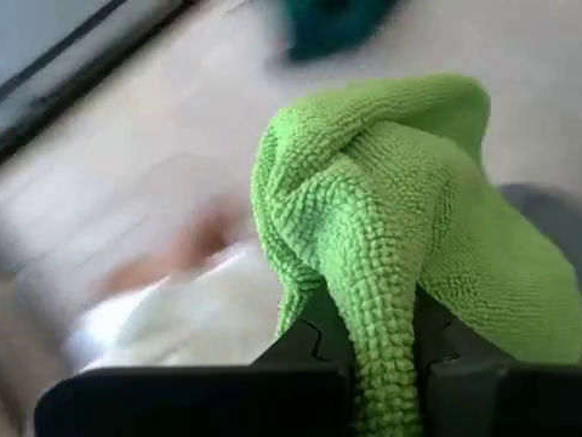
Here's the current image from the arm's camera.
At what distance from the camera does point (273, 175) appear? Reply in plain English.
Answer: Estimated at 9.6 centimeters.
Tell me if point (551, 301) is nearer to the camera than 30 centimeters.
Answer: yes
Distance, point (252, 147) to point (551, 301)? Reply in plain English.
Answer: approx 32.0 centimeters
